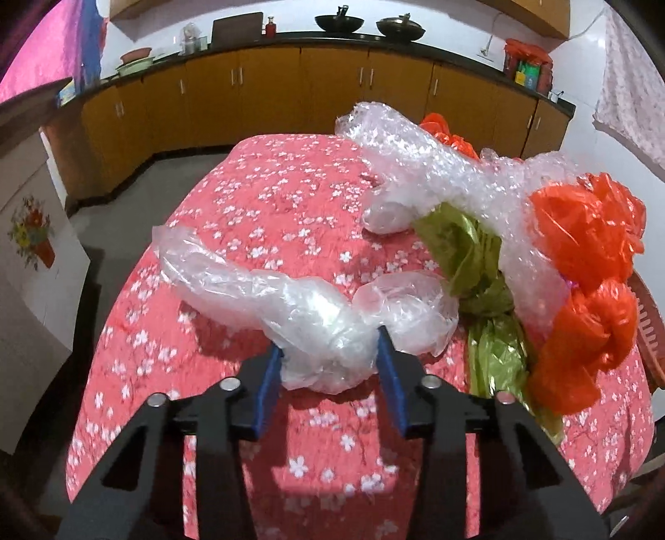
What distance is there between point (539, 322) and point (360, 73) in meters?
1.525

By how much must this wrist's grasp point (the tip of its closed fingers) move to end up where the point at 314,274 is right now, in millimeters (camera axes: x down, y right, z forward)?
(-32, -12, 46)

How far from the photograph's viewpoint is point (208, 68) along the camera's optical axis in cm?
106.4

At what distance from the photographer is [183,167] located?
1410 mm

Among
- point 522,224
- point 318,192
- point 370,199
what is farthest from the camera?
point 318,192

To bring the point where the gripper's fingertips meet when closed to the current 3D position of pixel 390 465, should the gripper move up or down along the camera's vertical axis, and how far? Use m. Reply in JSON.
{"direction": "down", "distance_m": 0.059}

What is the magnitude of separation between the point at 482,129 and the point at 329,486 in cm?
182.9

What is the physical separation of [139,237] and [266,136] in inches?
38.48

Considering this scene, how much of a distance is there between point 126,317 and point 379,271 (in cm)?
19.1

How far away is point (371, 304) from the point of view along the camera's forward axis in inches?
5.05

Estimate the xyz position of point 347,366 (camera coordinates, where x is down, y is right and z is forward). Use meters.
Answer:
(0.041, 0.007, 0.105)

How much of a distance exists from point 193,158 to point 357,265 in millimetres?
1830

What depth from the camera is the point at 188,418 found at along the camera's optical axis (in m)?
0.059

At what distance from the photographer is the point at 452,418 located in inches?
2.24

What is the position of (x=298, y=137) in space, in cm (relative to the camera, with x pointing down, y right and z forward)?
(-21.6, -5.5, 37.4)

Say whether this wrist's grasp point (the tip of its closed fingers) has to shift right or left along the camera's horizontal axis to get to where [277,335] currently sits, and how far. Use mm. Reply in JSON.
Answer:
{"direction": "left", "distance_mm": 23}

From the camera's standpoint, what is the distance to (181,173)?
134.6 centimetres

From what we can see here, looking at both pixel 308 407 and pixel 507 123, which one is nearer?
pixel 308 407

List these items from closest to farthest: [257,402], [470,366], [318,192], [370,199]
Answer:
[257,402], [470,366], [370,199], [318,192]

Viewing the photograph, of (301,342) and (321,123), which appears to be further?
(321,123)

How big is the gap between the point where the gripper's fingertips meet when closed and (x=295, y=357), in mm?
32

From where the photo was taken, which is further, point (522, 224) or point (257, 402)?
point (522, 224)

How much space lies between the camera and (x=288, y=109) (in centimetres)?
130.7

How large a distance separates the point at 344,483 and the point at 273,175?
0.288m

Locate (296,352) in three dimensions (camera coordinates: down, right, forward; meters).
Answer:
(0.034, -0.015, 0.102)

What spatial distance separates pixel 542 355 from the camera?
0.098 metres

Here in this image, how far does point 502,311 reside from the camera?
0.130 m
